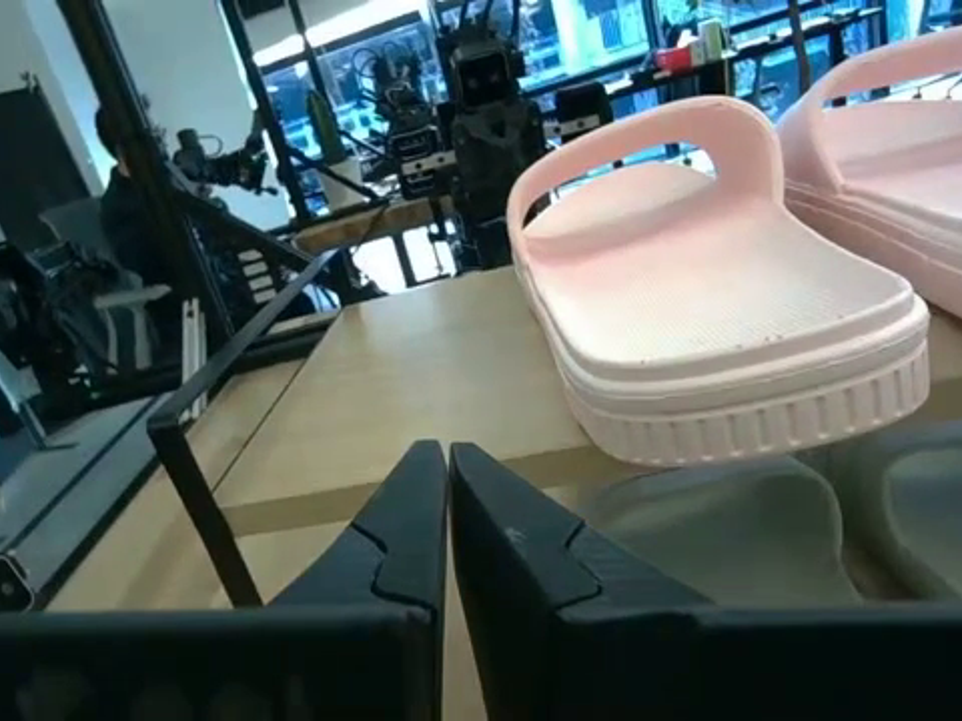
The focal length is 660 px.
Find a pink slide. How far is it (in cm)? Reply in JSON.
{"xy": [688, 327], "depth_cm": 17.4}
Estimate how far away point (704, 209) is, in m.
0.25
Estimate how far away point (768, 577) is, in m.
0.27
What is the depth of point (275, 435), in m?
0.24
